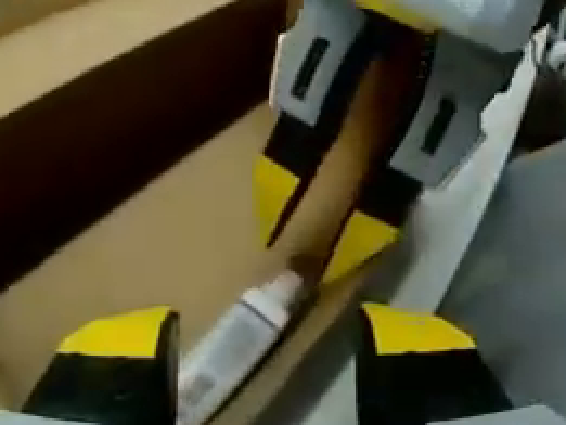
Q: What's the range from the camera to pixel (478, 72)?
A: About 14.7 centimetres.
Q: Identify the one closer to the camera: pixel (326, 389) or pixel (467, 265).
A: Pixel (326, 389).
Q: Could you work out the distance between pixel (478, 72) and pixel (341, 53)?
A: About 5.2 centimetres.
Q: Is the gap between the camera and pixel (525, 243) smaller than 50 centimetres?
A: Yes.
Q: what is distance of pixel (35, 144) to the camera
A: About 19.5 centimetres.
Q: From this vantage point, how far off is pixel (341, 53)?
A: About 16.3 centimetres.
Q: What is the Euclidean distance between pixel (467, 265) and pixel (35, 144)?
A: About 32.6 centimetres.
